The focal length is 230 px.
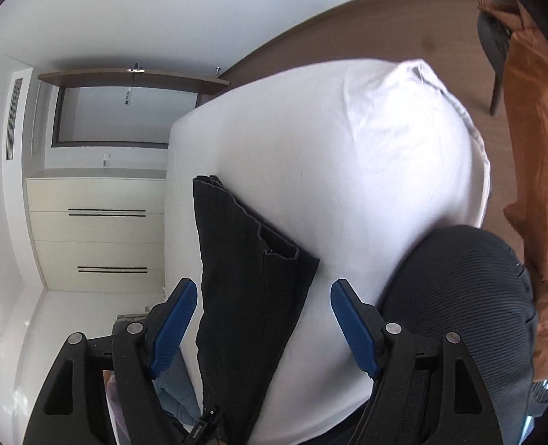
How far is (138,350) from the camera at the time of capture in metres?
0.06

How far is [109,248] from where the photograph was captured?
3074mm

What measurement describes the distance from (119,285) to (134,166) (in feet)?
6.96

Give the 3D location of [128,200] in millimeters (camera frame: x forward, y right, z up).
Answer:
(3003, -2215, 349)

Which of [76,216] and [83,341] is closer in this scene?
[83,341]

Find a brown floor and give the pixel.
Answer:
(379, 34)

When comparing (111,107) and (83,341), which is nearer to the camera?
(83,341)

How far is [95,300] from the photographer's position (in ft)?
9.90

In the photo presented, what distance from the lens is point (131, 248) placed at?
10.802ft

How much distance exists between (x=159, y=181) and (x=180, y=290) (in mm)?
3589

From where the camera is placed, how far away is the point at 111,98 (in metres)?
2.87

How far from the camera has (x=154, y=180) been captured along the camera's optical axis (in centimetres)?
313.8

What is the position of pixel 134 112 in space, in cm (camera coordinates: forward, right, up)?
(319.4, -243.7, 196.7)

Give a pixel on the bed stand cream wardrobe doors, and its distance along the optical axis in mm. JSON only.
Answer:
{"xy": [99, 229], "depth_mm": 2875}

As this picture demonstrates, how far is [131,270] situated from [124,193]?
1383 millimetres

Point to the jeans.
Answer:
(246, 280)

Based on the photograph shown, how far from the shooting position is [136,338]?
62 millimetres

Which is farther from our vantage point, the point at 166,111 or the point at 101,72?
the point at 166,111

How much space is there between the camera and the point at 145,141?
136.42 inches

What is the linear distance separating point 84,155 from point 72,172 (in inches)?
14.20
